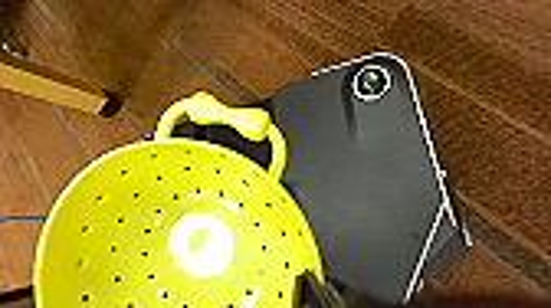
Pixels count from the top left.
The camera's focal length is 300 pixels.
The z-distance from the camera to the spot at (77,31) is 1305 millimetres.
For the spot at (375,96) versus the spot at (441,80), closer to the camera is the spot at (375,96).
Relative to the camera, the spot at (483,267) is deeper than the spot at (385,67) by 130 millimetres.
